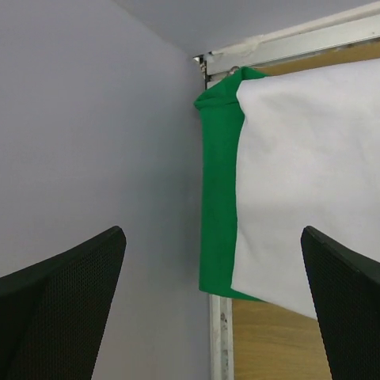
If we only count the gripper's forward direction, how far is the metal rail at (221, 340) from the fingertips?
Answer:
roughly 1.0 cm
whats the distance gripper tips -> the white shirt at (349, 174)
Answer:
roughly 13.1 cm
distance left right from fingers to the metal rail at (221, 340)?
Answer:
right: 0.3 cm
